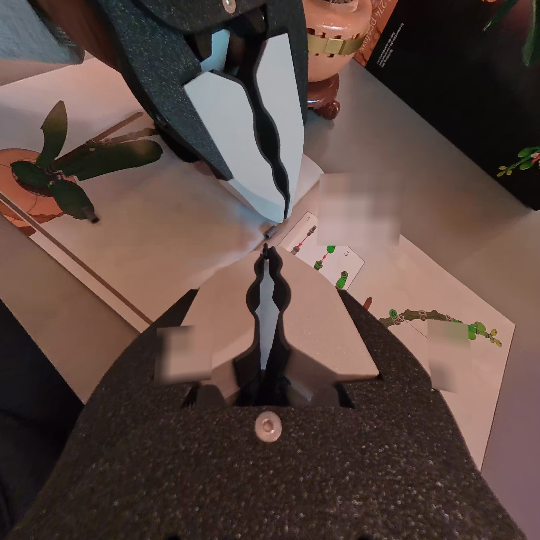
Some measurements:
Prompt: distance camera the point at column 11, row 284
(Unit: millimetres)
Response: That's 120 millimetres.

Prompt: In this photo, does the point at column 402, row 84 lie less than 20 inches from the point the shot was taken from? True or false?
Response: true

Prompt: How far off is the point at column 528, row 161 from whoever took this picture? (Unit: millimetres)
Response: 211 millimetres or so.

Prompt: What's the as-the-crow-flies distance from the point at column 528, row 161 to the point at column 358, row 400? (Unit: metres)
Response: roughly 0.298 metres

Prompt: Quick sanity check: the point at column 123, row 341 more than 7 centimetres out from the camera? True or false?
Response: true

